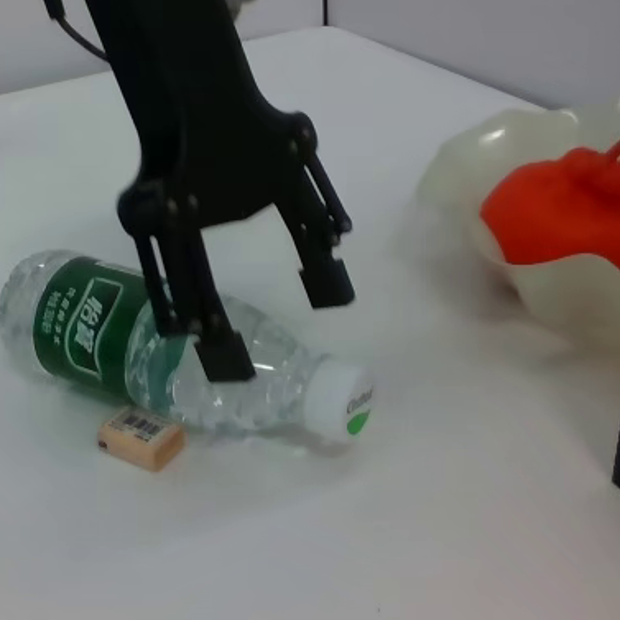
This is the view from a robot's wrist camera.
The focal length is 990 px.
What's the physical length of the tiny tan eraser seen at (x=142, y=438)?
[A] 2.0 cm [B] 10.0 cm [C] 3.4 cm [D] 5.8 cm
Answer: C
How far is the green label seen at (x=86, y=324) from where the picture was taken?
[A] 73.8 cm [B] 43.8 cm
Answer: B
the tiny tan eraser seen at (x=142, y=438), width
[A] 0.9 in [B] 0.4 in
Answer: A
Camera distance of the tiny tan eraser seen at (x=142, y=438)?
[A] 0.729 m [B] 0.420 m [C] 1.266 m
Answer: B
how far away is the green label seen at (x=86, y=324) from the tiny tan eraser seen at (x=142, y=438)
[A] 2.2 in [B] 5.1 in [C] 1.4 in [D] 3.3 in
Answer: A
